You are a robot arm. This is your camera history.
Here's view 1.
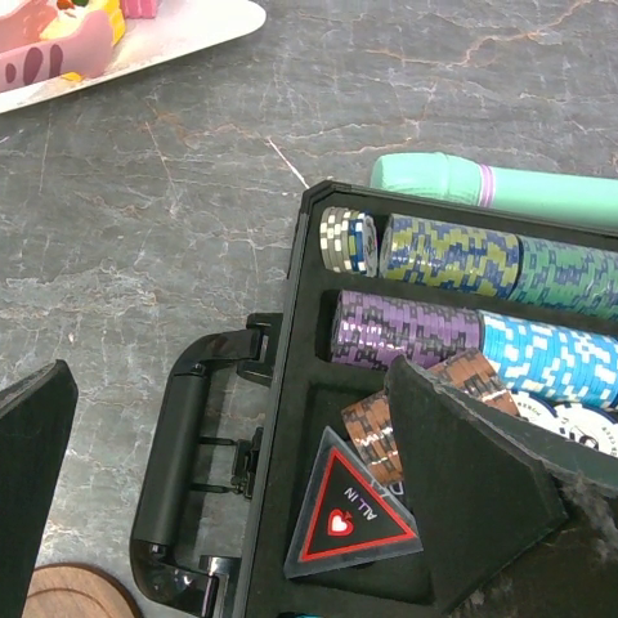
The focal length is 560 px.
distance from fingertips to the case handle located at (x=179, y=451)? Distance is 15.4 centimeters.
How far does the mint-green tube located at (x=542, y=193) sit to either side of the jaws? Best guess: 19.2 centimeters to the right.
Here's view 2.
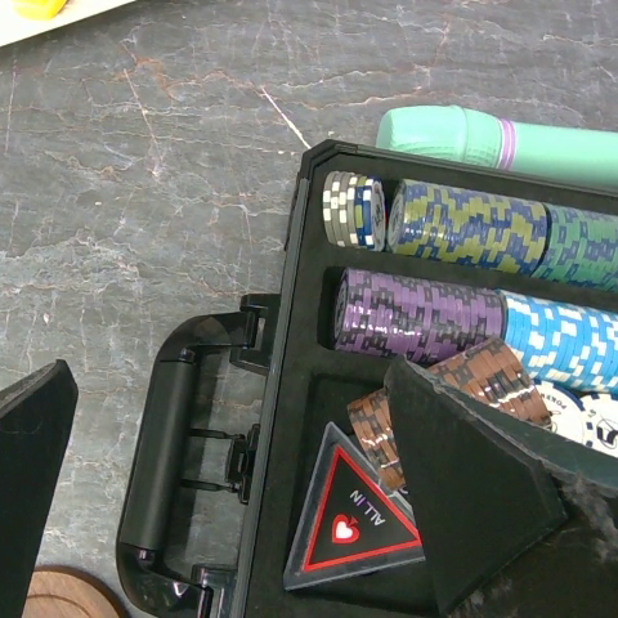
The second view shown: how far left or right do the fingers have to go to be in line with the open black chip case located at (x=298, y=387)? Something like 2.9 centimeters to the right.
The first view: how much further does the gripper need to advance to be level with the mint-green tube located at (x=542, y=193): 19.1 centimeters along the approach axis.
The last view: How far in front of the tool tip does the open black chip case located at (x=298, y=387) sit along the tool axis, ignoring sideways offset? Looks like 4.8 centimeters.
